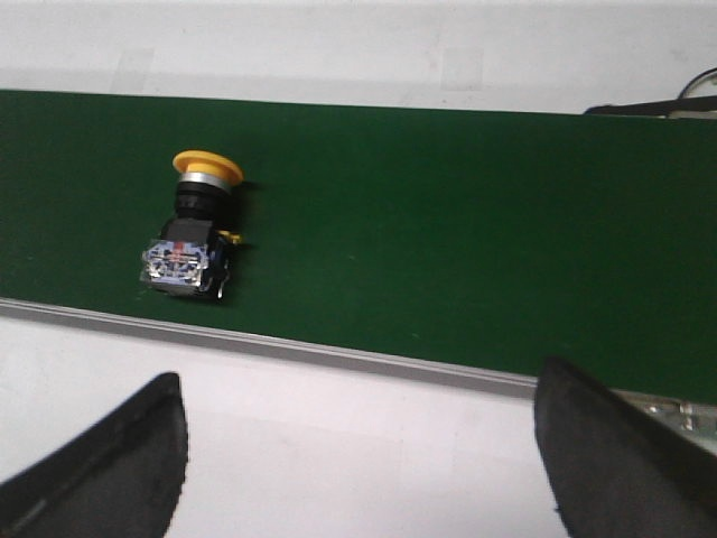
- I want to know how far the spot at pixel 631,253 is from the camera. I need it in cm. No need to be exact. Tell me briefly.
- That's 28 centimetres.
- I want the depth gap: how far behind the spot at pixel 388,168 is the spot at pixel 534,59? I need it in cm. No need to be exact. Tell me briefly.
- Looks like 10 centimetres.
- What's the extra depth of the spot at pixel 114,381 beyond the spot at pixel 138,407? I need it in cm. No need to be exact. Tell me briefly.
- The spot at pixel 114,381 sits 28 centimetres further back.
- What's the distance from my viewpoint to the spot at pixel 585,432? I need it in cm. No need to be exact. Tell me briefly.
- Looks like 9 centimetres.
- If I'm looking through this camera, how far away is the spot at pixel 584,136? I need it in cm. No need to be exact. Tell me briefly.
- It's 31 centimetres away.
